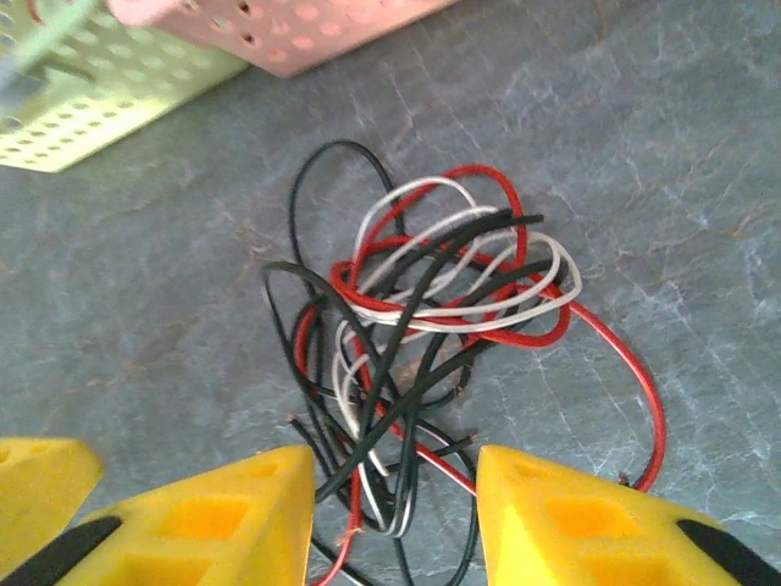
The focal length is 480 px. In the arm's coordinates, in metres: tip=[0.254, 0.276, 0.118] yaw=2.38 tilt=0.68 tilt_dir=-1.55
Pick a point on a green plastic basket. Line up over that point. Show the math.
Green plastic basket: pixel (86, 78)
Going straight down, the gripper lands at: (530, 383)
Offset right in the picture ≈ -0.184 m
Offset up in the picture ≈ 0.134 m
Picture right, in the arm's axes = (cos(yaw), sin(yaw)) = (cos(2.38), sin(2.38)) = (-0.724, 0.690)
Picture up, in the arm's axes = (-sin(yaw), cos(yaw)) = (-0.690, -0.724)
Move = offset right * picture right + offset up * picture up = -0.184 * (-0.724, 0.690) + 0.134 * (-0.690, -0.724) = (0.041, -0.224) m
Target = tip + move = (0.254, 0.276) + (0.041, -0.224) = (0.295, 0.052) m
Distance to move = sqrt(0.041^2 + (-0.224)^2) = 0.228 m
Lined up to begin with (within 0.02 m)? 0.228 >= 0.02, so no
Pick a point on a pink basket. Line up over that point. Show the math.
Pink basket: pixel (286, 37)
Going straight down, the gripper lands at: (530, 383)
Offset right in the picture ≈ -0.091 m
Offset up in the picture ≈ 0.141 m
Picture right, in the arm's axes = (cos(yaw), sin(yaw)) = (cos(2.38), sin(2.38)) = (-0.724, 0.690)
Picture up, in the arm's axes = (-sin(yaw), cos(yaw)) = (-0.690, -0.724)
Move = offset right * picture right + offset up * picture up = -0.091 * (-0.724, 0.690) + 0.141 * (-0.690, -0.724) = (-0.031, -0.165) m
Target = tip + move = (0.254, 0.276) + (-0.031, -0.165) = (0.223, 0.111) m
Distance to move = sqrt((-0.031)^2 + (-0.165)^2) = 0.168 m
Lined up to begin with (within 0.02 m)? 0.168 >= 0.02, so no
